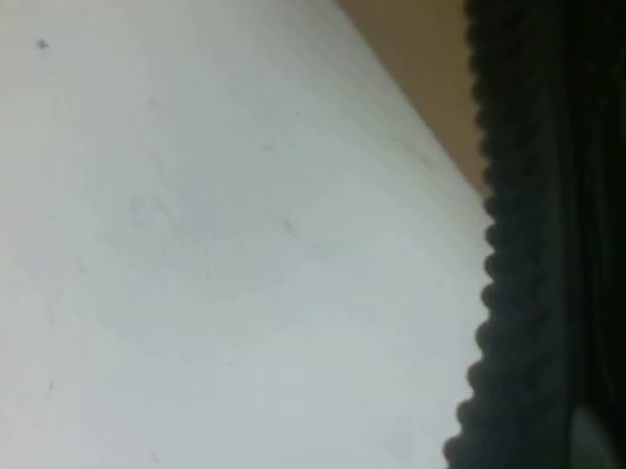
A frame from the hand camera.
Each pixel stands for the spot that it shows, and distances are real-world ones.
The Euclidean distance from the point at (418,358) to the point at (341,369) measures 0.036 m.
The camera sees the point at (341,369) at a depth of 0.385 m.
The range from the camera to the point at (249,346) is 0.374 m.
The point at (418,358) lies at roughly 0.398 m from the camera.
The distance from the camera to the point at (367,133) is 0.417 m.
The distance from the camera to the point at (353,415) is 0.382 m.
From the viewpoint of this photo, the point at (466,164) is 0.416 m away.
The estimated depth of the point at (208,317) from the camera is 0.371 m.
